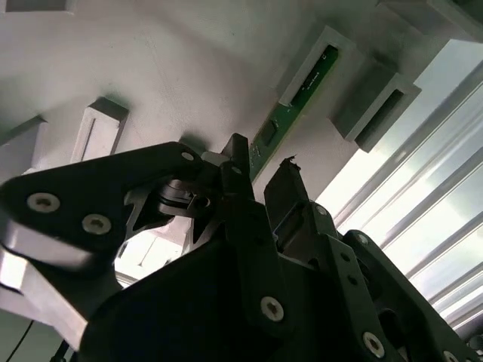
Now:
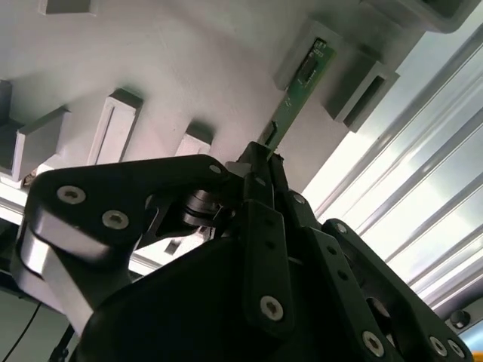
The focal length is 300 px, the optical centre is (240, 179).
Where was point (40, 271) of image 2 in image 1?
on the gripper
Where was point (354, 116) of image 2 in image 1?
[368, 133]
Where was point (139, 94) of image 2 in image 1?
[124, 104]
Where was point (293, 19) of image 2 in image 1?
[299, 22]
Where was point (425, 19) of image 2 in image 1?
[458, 25]
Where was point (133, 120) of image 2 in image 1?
[117, 133]
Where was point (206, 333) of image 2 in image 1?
on the gripper
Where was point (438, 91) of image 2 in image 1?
[460, 105]
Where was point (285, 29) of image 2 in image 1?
[290, 34]
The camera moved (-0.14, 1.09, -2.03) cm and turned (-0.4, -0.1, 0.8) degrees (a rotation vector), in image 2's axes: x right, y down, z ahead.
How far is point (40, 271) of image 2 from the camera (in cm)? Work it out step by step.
Same point in image 1: it moves with the camera, so can't triangulate
Depth by eye ≈ 7.3 cm
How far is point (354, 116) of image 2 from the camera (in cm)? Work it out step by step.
Same point in image 1: (368, 133)
Lens distortion: small
Without the rotation = (368, 133) rotated by (0.4, 0.1, -0.8) degrees = (368, 129)
Disparity in x = 368 - 354 = 14 px
Pixels from centre = 368 - 240 = 128 px
Depth = (focal length * move right - pixels from centre * move ahead) / disparity = (300 * (-0.14) - 128 * (-2.03)) / 14 = (-42 - (-259.84)) / 14 = 217.84 / 14 = 15.6 cm
